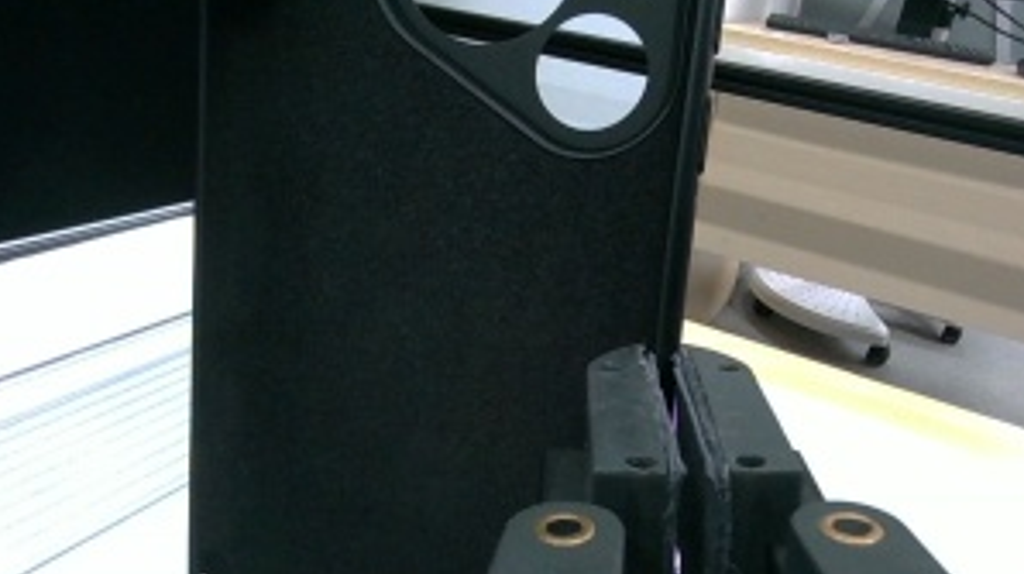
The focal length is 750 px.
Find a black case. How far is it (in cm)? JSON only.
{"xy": [444, 235], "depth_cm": 13.4}
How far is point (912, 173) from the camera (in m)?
1.32
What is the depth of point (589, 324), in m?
0.14
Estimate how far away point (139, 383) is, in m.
0.35
